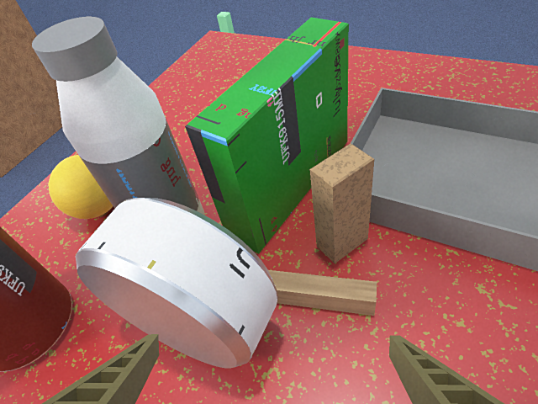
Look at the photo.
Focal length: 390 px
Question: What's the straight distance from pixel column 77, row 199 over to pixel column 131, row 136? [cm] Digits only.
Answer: 9

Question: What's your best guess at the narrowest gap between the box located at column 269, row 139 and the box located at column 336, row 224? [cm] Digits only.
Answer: 3

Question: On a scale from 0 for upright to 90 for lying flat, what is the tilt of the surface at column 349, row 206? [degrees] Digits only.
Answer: 0

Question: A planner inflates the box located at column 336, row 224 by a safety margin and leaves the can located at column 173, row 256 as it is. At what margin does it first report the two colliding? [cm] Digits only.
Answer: 4

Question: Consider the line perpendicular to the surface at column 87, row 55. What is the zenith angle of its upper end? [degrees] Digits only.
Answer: 90

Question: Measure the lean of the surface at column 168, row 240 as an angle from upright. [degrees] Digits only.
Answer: 77

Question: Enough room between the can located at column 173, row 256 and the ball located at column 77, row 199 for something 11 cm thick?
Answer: no

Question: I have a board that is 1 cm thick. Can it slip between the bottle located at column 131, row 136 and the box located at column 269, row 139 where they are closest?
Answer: yes

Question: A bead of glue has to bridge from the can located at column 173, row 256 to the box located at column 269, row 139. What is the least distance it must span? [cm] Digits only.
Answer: 3

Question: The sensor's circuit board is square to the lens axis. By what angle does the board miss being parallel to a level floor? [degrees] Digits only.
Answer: 42

